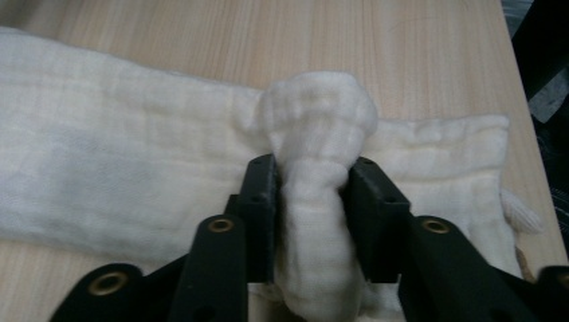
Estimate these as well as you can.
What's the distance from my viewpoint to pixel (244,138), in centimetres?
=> 10.1 cm
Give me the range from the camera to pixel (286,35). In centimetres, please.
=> 14.6 cm
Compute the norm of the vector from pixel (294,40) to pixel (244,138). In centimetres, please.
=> 7.0 cm
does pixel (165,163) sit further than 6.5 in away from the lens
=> no
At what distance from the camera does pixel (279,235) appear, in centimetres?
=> 8.3 cm
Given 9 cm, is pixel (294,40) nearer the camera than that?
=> no
